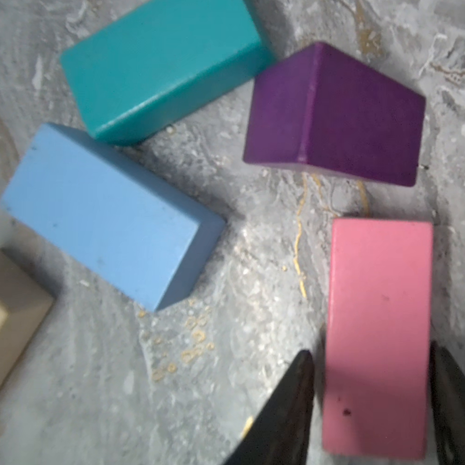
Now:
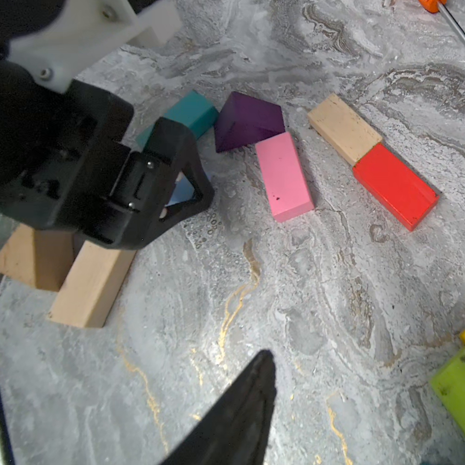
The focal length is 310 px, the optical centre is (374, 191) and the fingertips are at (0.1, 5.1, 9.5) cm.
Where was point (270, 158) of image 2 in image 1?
[362, 295]
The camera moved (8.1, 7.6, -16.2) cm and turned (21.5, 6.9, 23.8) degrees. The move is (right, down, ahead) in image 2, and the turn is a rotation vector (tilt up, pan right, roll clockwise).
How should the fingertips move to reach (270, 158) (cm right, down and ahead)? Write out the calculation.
Same point in image 1: (362, 295)
Lens distortion: small
Corrected for the turn = (362, 295) rotated by (-21.5, -6.9, -23.8) degrees = (399, 452)
Disparity in y = 452 - 158 = 294 px
Pixels from centre = 452 - 191 = 261 px
Depth = (focal length · move down - pixels from centre · move ahead) / disparity = (310 · 7.6 - 261 · (-16.2)) / 294 = (2356 - (-4228.2)) / 294 = 6584.2 / 294 = 22.4 cm
Right of the camera ≈ -7.5 cm
Down from the camera ≈ -2.2 cm
From the fingertips = (right, down, depth) - fingertips = (-7.5, -2.2, 22.4) - (0.1, 5.1, 9.5) = (-7.6, -7.3, 12.9) cm
If I closed now, would that point be between the fingertips? no
